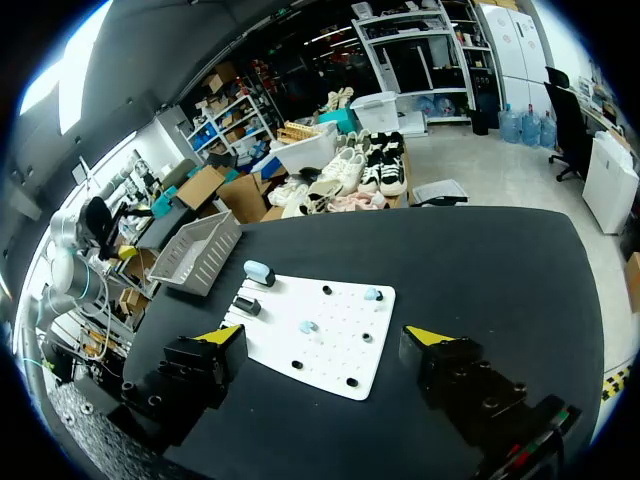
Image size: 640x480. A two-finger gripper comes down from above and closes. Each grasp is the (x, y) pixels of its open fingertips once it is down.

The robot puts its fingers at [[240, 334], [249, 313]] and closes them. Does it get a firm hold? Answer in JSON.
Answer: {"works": false, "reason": "finger_hits_object"}

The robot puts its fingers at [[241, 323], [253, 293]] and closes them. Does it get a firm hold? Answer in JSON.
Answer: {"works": true}

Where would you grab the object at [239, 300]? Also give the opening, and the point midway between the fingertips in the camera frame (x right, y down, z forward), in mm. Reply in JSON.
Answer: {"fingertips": [[245, 326], [251, 291]], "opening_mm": 73, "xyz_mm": [-136, 103, 352]}

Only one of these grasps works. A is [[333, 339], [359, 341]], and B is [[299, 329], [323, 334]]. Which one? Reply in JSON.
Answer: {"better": "B", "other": "misses"}

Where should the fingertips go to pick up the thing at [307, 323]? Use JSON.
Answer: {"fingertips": [[307, 348], [314, 313]]}

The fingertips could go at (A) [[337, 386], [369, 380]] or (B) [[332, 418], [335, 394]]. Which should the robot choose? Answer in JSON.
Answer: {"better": "A", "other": "misses"}

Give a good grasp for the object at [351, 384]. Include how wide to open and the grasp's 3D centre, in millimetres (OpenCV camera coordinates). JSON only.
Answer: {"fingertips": [[352, 395], [353, 370]], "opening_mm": 33, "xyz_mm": [34, 155, 213]}

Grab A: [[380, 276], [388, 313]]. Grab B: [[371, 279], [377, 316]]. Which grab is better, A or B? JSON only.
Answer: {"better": "B", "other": "slips"}

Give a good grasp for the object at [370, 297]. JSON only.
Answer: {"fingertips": [[373, 285], [375, 307]]}

